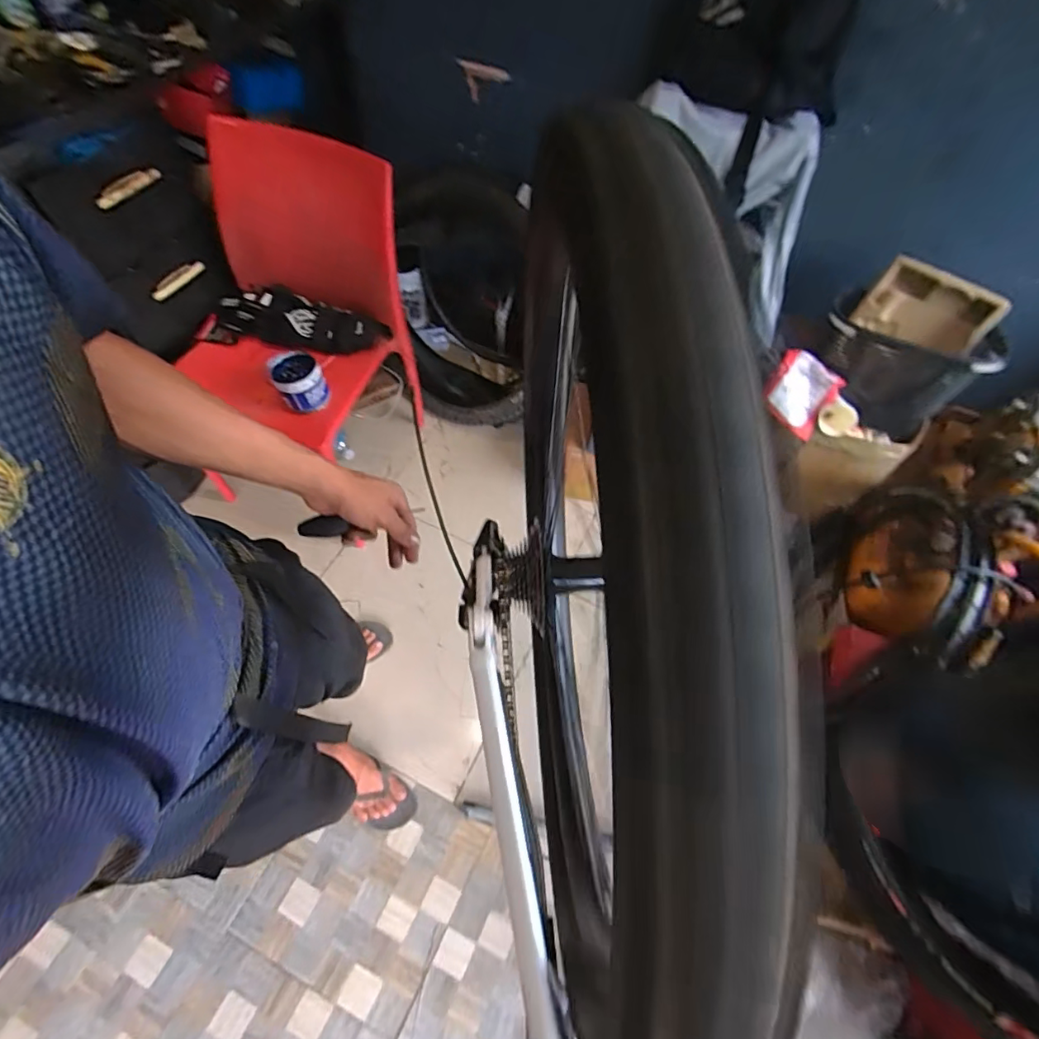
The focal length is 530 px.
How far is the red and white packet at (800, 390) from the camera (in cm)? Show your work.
Edges: (821, 362), (779, 423)
Real span ≈ 16.5 cm
Span in the image = √((821 − 779)² + (423 − 362)²) = 74 px
Depth = focal length × real span / span in the image = 530 × 16.5 / 74 = 118.2 cm
